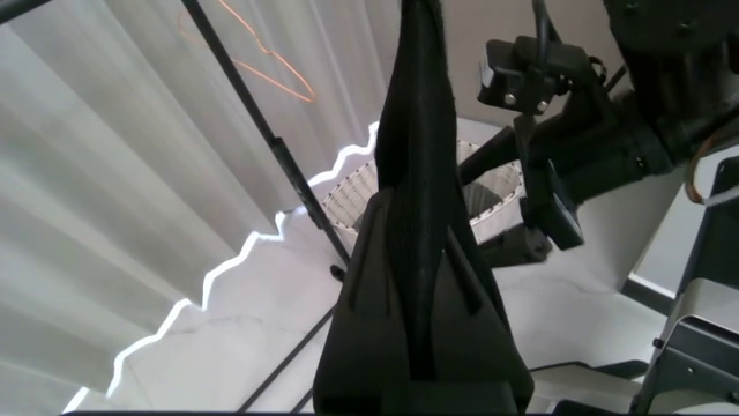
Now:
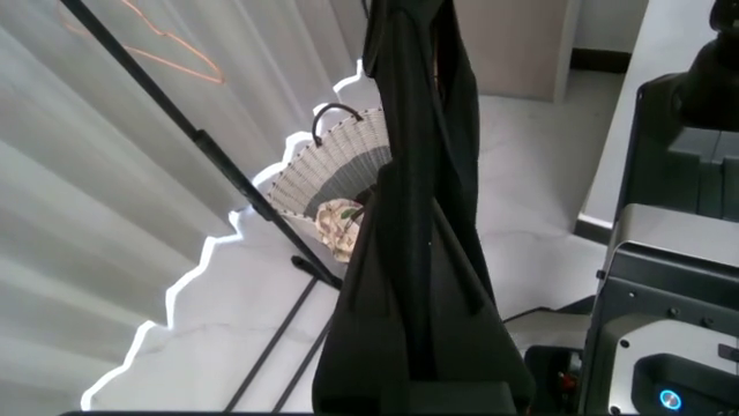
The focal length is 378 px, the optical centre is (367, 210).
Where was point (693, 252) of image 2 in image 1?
out of view
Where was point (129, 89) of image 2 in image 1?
[212, 87]
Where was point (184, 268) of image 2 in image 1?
[225, 257]
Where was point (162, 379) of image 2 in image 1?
[191, 360]
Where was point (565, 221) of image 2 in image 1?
[613, 278]
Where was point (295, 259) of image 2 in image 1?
[333, 268]
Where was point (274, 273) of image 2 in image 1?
[310, 278]
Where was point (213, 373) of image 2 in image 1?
[239, 364]
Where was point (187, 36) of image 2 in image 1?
[271, 45]
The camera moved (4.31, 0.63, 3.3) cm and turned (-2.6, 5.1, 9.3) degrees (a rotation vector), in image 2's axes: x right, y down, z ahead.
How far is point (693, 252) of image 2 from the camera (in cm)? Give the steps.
Match in image 1: out of view, so can't triangulate
Depth ≈ 37.0 cm
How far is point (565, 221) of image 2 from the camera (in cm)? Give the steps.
Match in image 1: (613, 278)
Lens distortion: small
Without the rotation = (613, 278) rotated by (2.6, -5.1, -9.3) degrees = (573, 222)
Disparity in x = 573 − 565 = 8 px, too small to triangulate
Depth ≈ 120.4 cm
